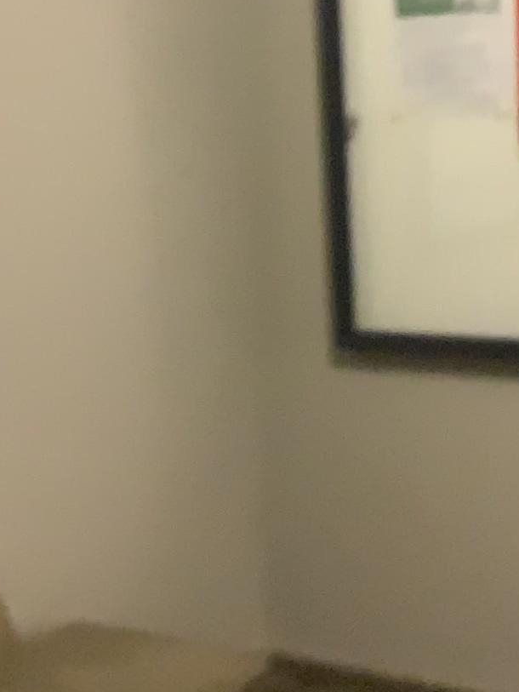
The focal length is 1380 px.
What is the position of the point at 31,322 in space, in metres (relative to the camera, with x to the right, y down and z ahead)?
(-0.47, -0.05, 2.91)

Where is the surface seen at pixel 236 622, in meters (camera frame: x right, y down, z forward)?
(-0.06, 0.70, 3.67)

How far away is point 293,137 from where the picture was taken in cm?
338

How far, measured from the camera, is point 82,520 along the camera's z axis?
3.09 m

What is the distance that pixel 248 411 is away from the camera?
11.9 ft

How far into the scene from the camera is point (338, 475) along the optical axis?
3.53 metres

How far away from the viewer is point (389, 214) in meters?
3.31

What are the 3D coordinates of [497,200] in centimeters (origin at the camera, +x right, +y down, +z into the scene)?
(55, -33, 316)

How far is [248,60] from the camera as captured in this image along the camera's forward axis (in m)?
3.44

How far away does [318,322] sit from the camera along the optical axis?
3.46 m

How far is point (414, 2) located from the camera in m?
3.17

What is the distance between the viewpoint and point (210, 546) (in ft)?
11.8
